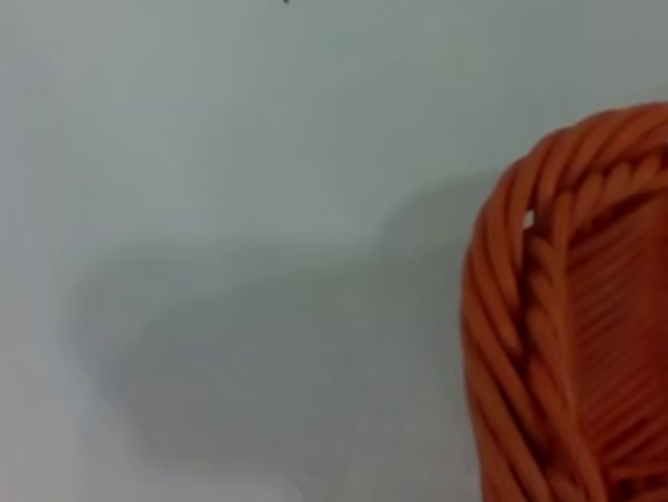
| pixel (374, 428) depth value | 0.274 m |
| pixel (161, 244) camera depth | 0.291 m |
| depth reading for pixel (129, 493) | 0.273 m |
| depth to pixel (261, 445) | 0.275 m |
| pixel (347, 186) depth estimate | 0.294 m |
